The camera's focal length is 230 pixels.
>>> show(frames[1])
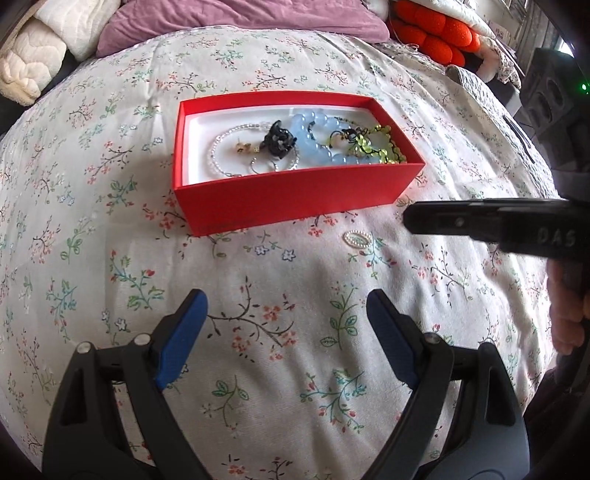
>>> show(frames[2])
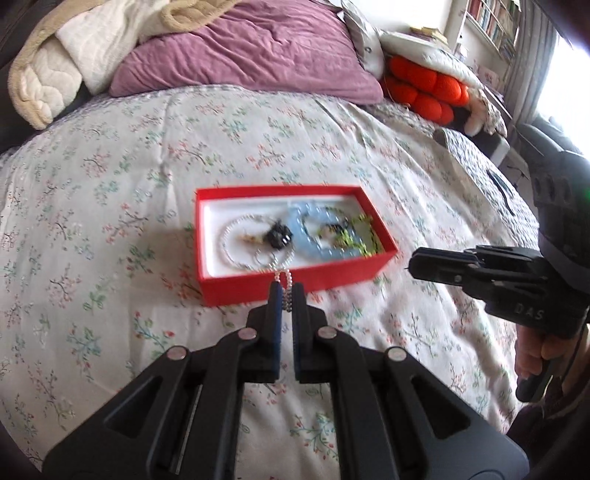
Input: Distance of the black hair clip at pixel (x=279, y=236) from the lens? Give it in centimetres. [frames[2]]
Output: 19.4 cm
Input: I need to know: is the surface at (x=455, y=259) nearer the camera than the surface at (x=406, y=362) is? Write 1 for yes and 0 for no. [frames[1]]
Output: 0
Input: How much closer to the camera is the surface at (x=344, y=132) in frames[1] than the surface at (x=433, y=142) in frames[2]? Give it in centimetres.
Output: 29.0 cm
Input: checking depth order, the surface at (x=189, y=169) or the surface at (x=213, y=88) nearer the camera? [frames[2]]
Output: the surface at (x=189, y=169)
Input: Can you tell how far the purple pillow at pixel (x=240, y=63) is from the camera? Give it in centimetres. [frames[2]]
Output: 45.2 cm
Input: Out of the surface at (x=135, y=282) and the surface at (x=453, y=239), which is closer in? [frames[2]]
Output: the surface at (x=135, y=282)
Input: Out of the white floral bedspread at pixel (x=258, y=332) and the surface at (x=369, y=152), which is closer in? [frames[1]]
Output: the white floral bedspread at pixel (x=258, y=332)
